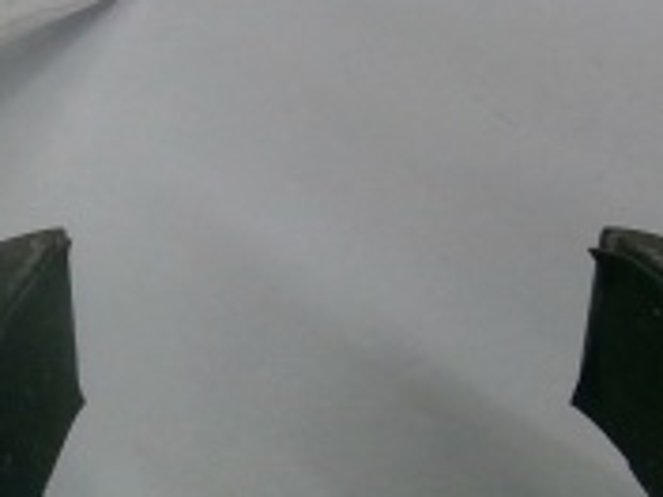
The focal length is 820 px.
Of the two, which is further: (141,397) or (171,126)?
(171,126)

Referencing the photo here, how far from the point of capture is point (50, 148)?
6.14 inches

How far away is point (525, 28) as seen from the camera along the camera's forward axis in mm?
163

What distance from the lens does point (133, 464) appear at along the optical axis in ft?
0.411

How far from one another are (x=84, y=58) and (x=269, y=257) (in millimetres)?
62

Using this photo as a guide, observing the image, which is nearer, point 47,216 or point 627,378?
point 627,378

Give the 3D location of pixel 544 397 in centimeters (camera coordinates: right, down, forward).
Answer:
(3.2, 2.3, 12.7)

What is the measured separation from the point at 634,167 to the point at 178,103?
0.085 m

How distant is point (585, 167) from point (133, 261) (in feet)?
0.267

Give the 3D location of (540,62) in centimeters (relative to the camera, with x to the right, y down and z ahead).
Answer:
(3.9, -3.5, 15.8)

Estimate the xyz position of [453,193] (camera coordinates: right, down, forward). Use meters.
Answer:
(0.021, -0.010, 0.146)

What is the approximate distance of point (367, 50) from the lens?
0.163 meters

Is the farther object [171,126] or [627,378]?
[171,126]

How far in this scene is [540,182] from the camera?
14.6cm

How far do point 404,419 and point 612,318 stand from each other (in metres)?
0.040

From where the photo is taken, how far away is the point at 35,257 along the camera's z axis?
0.291ft

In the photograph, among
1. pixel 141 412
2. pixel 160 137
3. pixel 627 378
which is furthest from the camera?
pixel 160 137

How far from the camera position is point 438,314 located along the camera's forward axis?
13.5 cm

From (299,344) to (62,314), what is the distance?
0.048m

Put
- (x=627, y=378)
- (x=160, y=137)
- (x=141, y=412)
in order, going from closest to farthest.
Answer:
(x=627, y=378), (x=141, y=412), (x=160, y=137)

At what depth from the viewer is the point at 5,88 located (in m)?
0.164

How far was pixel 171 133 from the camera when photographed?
0.511ft
